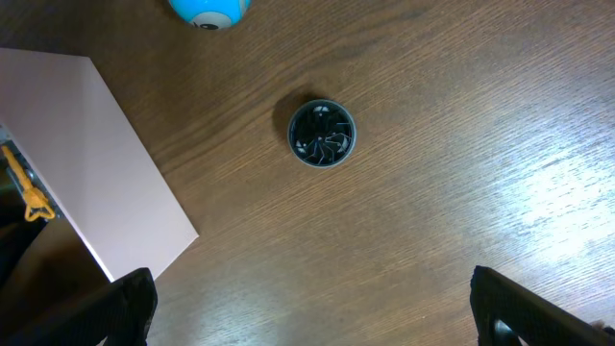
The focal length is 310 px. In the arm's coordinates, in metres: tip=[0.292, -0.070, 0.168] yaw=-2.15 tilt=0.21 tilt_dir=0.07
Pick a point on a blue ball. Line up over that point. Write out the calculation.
Blue ball: pixel (212, 14)
Spot straight below the gripper: (331, 165)
Error right in the image ≈ -0.078 m
Error up in the image ≈ 0.105 m
Image right, in the arm's axes = (cos(yaw), sin(yaw)) = (cos(-2.15), sin(-2.15)) = (-0.547, -0.837)
Image up, in the arm's axes = (-sin(yaw), cos(yaw)) = (0.837, -0.547)
Move = error right · image right + error up · image up = -0.078 · (-0.547, -0.837) + 0.105 · (0.837, -0.547) = (0.131, 0.008) m
New position = tip + move = (0.292, -0.070) + (0.131, 0.008) = (0.423, -0.062) m
Length of the move = √(0.131² + 0.008²) = 0.131 m
Lined up already (within 0.02 m)? 0.131 ≥ 0.02, so no
